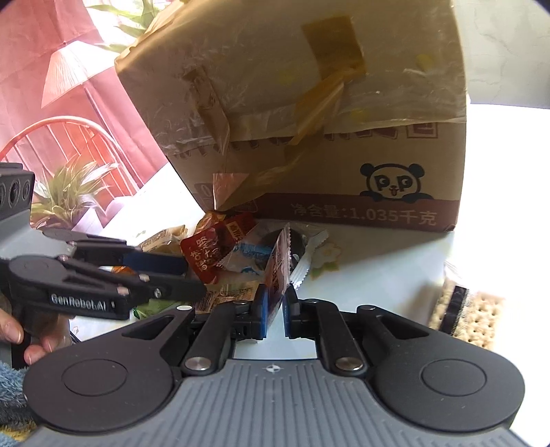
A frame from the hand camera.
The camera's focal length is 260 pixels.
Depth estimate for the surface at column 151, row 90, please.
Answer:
7.7 in
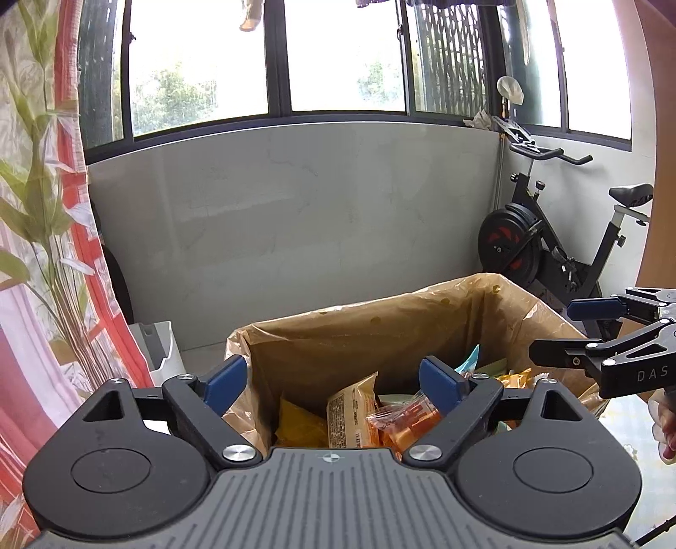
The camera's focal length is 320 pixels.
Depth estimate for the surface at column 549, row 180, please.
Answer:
56.0 in
